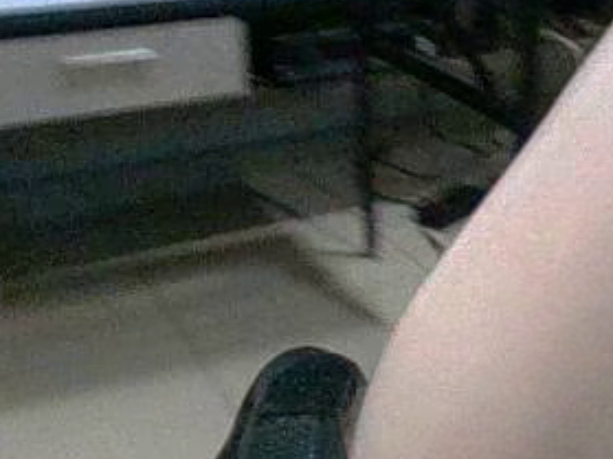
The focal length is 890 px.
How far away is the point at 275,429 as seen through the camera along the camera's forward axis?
0.070m

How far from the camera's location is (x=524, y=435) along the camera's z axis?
0.187ft

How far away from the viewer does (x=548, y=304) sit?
0.185 ft

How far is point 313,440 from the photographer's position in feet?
0.222

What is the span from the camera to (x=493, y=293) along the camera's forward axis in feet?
0.195

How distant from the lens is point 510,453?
5.7cm

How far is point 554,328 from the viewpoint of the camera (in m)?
0.056

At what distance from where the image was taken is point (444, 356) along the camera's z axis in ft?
0.201
